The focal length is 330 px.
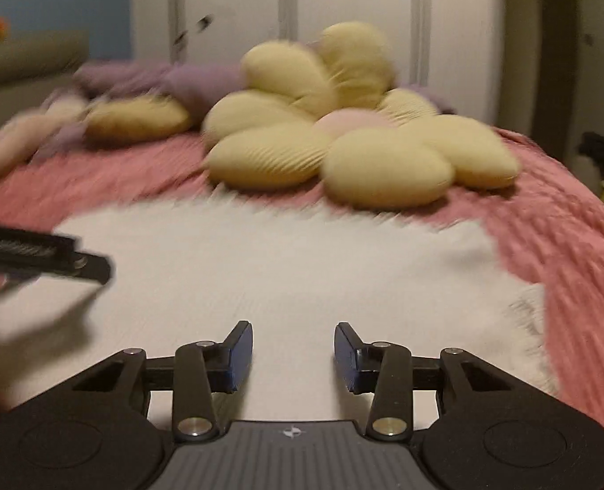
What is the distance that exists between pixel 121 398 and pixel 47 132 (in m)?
0.93

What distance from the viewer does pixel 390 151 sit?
0.34m

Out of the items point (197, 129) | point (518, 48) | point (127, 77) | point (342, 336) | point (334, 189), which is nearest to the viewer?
point (342, 336)

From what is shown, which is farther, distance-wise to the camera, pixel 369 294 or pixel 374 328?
pixel 369 294

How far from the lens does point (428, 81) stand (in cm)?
166.1

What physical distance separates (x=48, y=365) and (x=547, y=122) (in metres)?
3.73

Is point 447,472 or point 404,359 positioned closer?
point 447,472

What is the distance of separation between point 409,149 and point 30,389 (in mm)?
399

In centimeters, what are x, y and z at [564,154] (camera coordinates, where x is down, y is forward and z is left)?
(-82.1, 217.9, -235.4)

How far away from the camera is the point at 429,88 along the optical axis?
1.68m

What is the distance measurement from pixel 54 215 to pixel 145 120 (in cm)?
35.4

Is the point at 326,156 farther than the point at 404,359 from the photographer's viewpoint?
Yes

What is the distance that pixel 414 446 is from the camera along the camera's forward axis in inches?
2.01

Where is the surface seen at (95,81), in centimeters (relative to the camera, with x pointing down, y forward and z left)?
(-53.1, 81.3, 65.8)

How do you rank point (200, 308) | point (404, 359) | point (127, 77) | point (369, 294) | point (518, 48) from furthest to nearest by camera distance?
point (518, 48), point (127, 77), point (369, 294), point (200, 308), point (404, 359)

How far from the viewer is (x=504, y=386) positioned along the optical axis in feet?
0.21

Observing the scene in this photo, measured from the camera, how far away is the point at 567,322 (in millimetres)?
178

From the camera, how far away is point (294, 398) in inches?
5.40

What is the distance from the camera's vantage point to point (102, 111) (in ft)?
2.06

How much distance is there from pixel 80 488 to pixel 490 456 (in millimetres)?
68

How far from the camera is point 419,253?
247 millimetres

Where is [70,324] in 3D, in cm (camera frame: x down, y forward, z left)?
(4.8, 16.1, 14.0)

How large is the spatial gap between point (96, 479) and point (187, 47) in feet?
7.82
